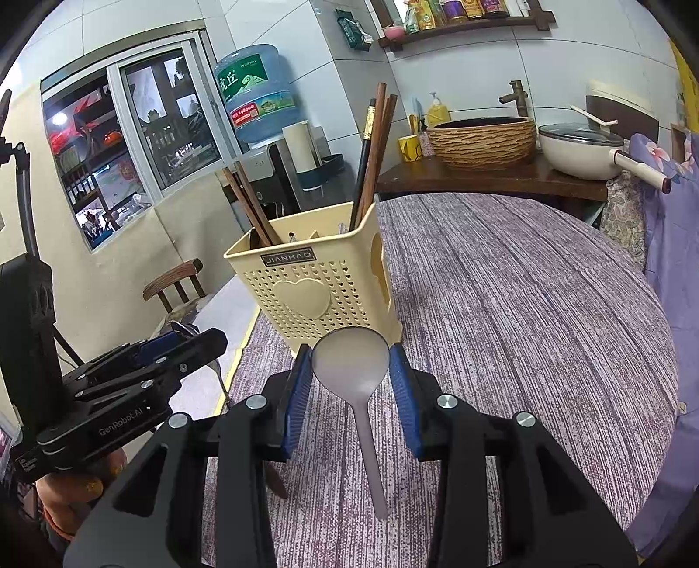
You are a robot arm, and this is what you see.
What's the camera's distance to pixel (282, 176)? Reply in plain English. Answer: In camera coordinates, pixel (282, 176) has a depth of 0.824 m.
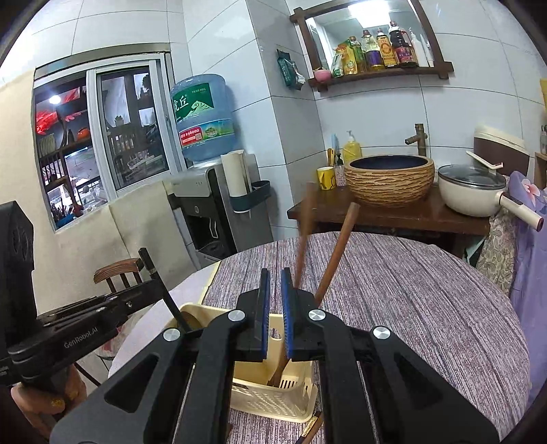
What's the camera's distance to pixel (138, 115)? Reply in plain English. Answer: In camera coordinates, pixel (138, 115) has a depth of 0.823 m.
